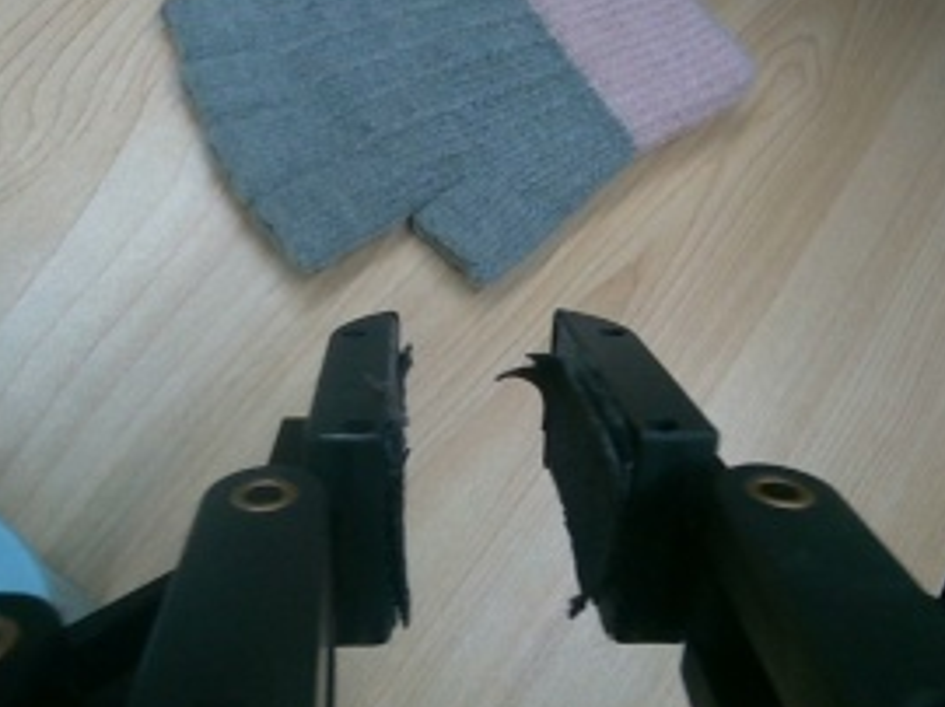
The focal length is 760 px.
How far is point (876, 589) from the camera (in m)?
0.062
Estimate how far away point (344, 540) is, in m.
0.086
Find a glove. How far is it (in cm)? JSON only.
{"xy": [442, 103], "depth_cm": 21.4}
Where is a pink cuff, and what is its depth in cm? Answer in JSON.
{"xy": [663, 61], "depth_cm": 22.4}
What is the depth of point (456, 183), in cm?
20.9
